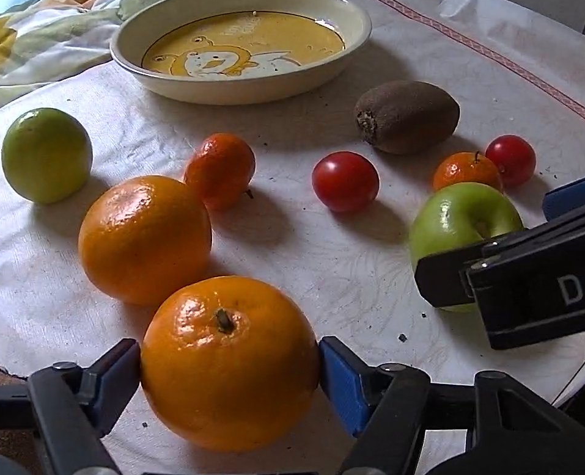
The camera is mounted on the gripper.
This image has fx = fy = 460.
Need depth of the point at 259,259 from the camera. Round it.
21cm.

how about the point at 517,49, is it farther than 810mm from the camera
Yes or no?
No.

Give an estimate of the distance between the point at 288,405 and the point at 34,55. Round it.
85cm.

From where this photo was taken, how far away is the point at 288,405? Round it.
13cm.

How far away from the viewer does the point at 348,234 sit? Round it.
22cm.

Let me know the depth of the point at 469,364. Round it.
18cm.

